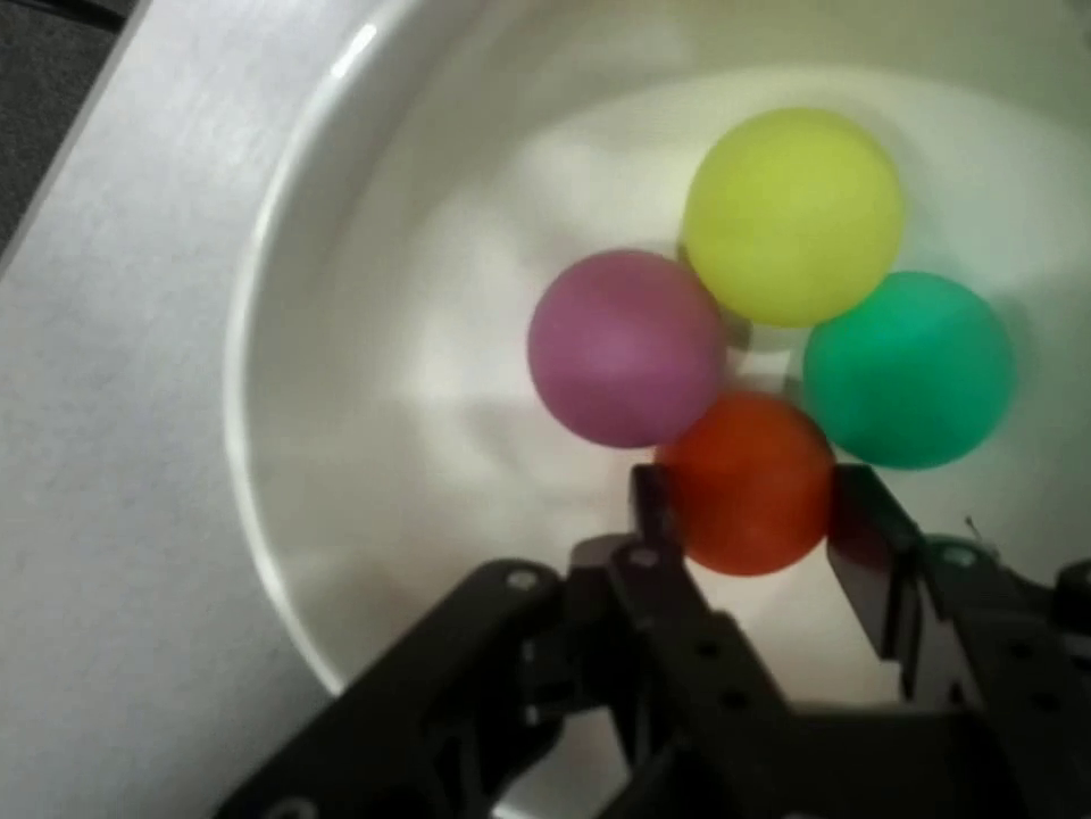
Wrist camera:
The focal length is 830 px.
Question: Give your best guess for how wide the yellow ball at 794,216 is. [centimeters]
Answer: 4.0cm

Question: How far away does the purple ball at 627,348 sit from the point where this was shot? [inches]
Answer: 6.2in

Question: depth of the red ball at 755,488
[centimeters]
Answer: 16.3cm

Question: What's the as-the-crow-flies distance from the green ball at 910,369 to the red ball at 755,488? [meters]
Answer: 0.037m

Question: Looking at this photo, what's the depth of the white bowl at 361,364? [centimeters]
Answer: 16.3cm

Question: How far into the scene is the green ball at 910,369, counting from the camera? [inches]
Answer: 6.3in

